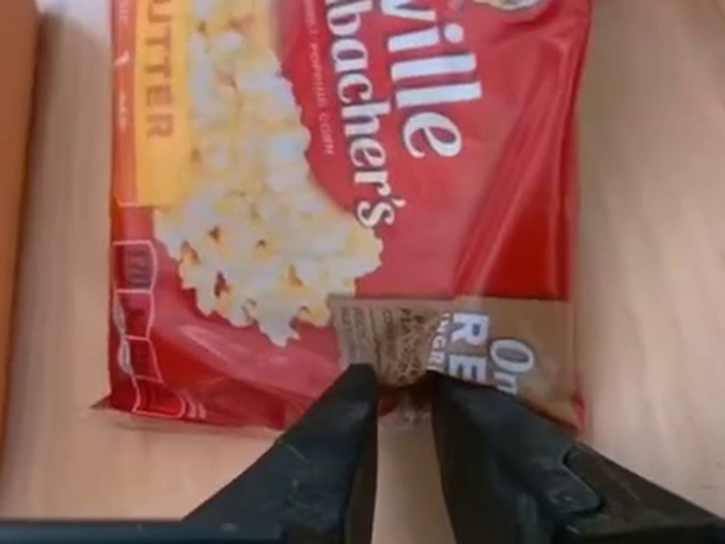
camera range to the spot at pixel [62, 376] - 15.4cm
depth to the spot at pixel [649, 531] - 4.5cm
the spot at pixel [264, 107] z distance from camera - 11.8cm
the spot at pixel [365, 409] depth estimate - 8.5cm
